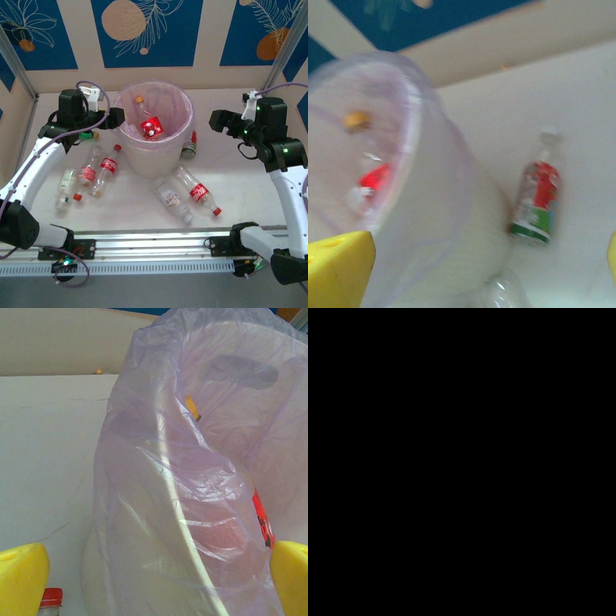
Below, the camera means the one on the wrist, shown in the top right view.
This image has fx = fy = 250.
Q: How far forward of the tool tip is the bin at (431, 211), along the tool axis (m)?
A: 0.094
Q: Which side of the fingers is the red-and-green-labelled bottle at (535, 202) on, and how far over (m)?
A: right by 0.067
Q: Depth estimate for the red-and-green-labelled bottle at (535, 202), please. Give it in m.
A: 0.374
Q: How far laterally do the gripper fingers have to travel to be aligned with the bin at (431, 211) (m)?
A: left by 0.048
